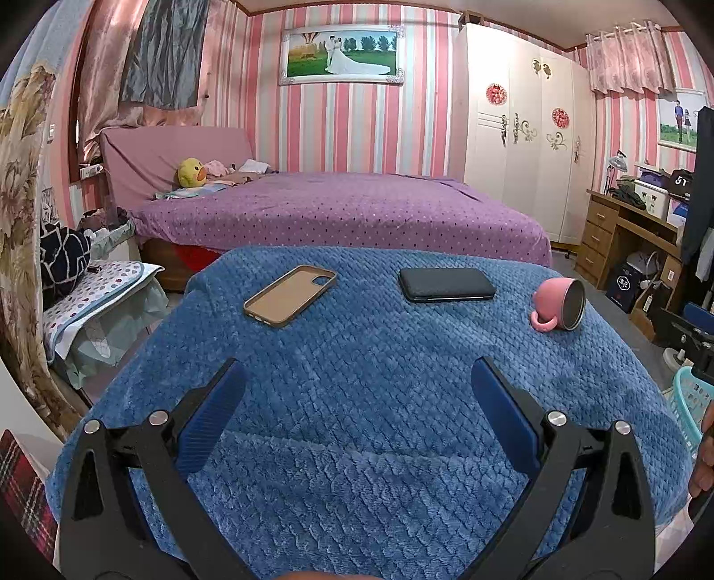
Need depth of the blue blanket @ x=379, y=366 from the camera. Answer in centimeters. The camera sees the blue blanket @ x=379, y=366 at a depth of 28.2 cm.
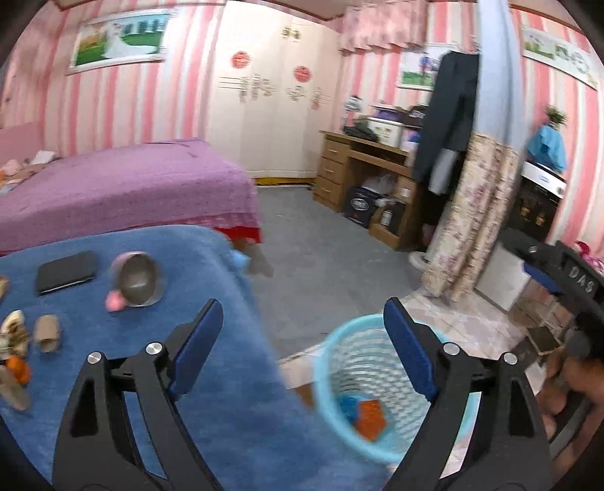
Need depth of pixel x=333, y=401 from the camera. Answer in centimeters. The camera sees pixel x=333, y=401 at a depth of 21.2 cm.
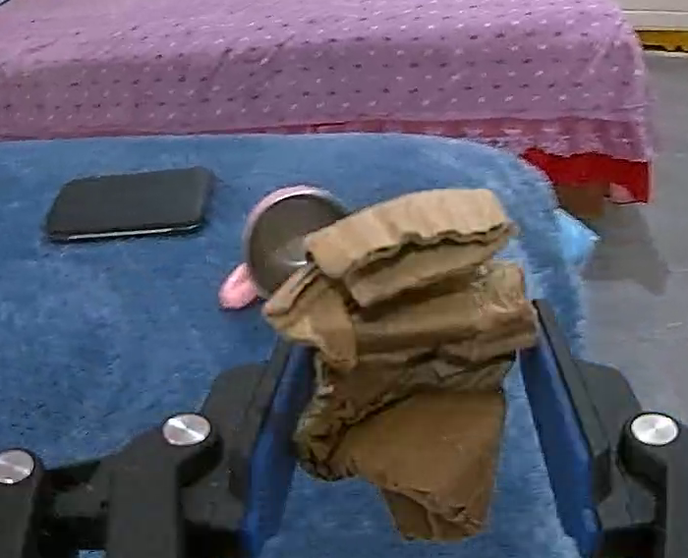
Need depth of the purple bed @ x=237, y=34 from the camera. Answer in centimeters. The camera sees the purple bed @ x=237, y=34 at a depth of 106.4 cm.
